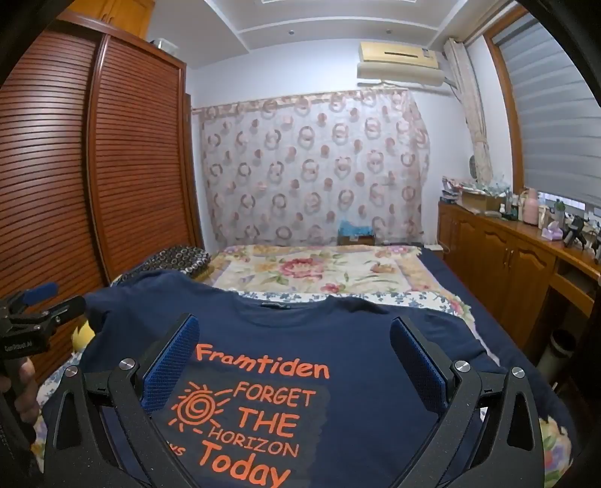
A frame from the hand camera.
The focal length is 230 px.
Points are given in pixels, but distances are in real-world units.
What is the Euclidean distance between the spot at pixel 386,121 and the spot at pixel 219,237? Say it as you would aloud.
two hundred seven centimetres
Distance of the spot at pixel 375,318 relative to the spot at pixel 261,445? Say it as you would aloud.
twenty-seven centimetres
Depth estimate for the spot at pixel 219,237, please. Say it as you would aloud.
two hundred forty-two centimetres
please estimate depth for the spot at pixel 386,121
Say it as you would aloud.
one hundred eighty centimetres
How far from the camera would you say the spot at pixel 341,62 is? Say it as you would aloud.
one hundred sixty-eight centimetres
